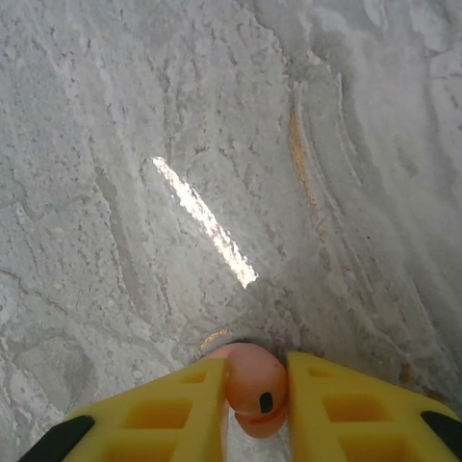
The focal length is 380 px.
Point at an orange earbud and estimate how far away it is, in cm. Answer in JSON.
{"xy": [256, 382], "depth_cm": 8.4}
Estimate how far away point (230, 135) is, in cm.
9.1
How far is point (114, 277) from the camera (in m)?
0.111
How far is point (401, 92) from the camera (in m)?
0.077
